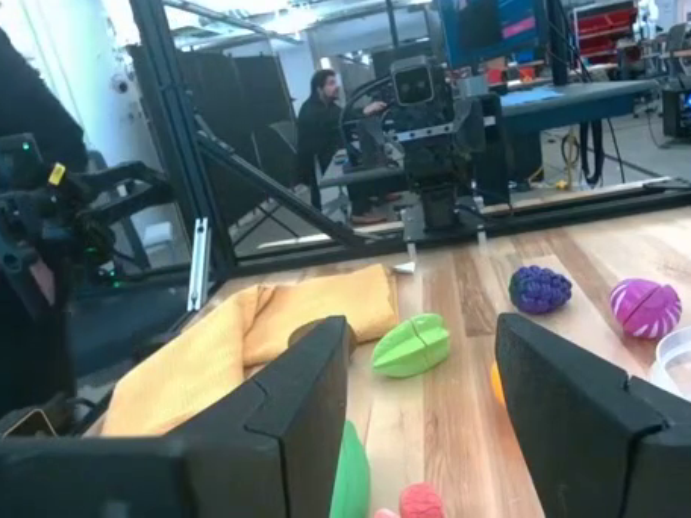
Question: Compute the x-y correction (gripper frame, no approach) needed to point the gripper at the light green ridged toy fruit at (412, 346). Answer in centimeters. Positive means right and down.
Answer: (2.1, 17.7)

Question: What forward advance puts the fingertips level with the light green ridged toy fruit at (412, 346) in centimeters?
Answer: 28.0

